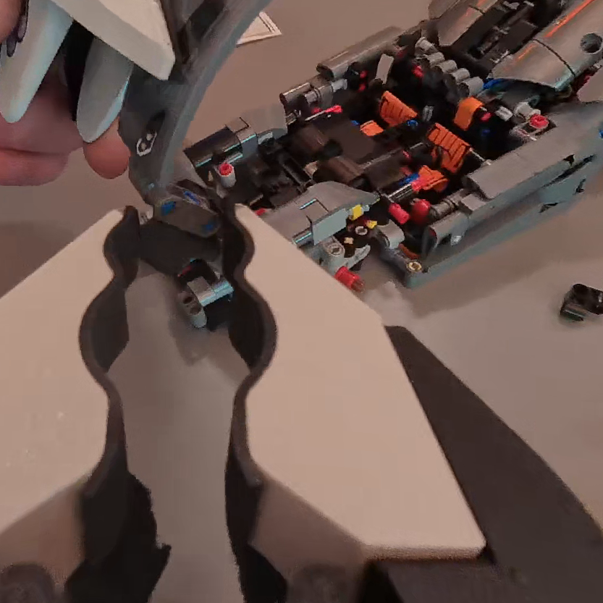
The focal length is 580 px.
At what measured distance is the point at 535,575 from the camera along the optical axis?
69 mm

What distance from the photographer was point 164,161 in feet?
0.40

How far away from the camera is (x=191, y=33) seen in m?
0.11

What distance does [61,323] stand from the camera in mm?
88

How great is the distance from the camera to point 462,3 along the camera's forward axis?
0.29 meters

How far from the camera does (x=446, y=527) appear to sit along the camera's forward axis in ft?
0.23

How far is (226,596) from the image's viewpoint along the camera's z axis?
8.01 inches

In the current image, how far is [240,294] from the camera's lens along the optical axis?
10.4 cm
